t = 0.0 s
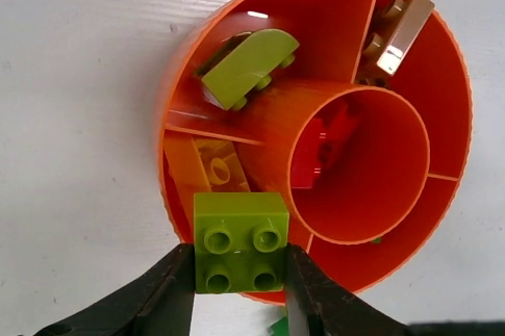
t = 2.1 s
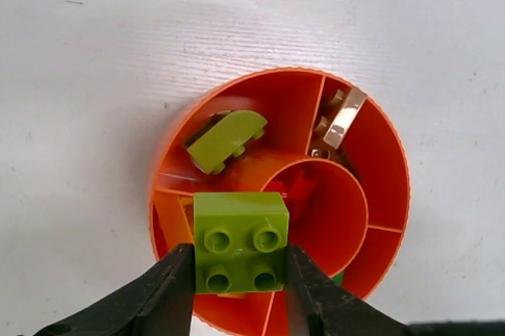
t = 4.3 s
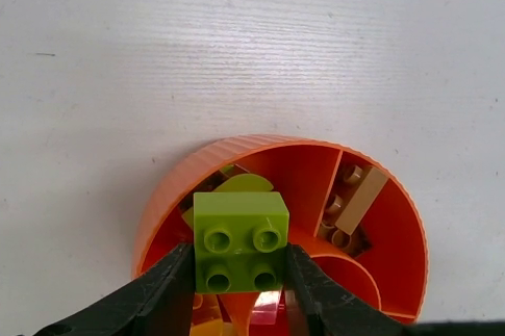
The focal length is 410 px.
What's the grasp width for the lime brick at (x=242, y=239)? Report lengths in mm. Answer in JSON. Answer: {"result_mm": 31}
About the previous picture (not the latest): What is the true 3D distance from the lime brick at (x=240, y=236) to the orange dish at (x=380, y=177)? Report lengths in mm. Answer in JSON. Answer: {"result_mm": 145}
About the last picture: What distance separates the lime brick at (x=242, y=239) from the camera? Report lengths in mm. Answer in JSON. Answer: {"result_mm": 139}
